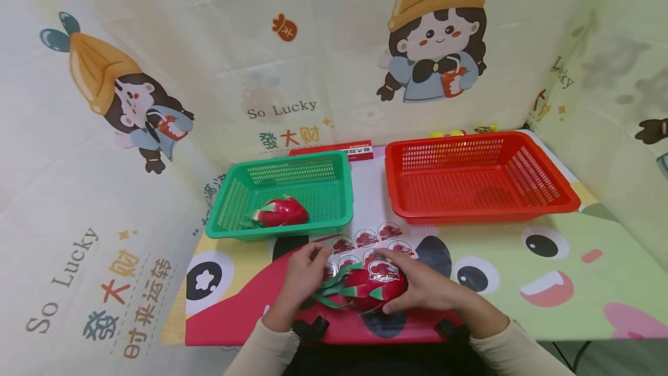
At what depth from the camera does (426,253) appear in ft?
1.767

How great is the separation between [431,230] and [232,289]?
489 mm

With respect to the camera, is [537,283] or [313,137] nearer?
[537,283]

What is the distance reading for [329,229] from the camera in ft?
1.976

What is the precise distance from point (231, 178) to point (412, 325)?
57.3 cm

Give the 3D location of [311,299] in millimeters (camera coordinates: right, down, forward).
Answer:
(-49, 257, 498)

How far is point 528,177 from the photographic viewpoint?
564 millimetres

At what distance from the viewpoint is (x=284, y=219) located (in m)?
0.564

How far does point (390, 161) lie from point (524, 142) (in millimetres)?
320

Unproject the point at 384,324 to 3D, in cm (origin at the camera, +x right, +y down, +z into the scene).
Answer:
(9.5, 29.1, 46.3)

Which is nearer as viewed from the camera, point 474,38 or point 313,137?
point 474,38

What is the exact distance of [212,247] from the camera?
64.6cm

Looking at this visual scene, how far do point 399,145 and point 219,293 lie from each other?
23.47 inches

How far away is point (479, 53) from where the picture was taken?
0.609 m

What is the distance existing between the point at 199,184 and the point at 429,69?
835mm

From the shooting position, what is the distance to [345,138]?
0.811 m

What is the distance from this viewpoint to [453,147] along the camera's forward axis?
65.4 centimetres

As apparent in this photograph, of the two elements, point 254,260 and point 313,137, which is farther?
point 313,137

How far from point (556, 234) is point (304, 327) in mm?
558

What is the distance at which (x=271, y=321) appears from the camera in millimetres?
389

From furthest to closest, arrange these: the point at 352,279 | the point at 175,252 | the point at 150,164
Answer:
1. the point at 175,252
2. the point at 150,164
3. the point at 352,279

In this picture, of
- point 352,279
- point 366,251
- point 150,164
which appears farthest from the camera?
point 150,164

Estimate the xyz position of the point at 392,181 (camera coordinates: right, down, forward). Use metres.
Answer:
(0.134, -0.016, 0.561)
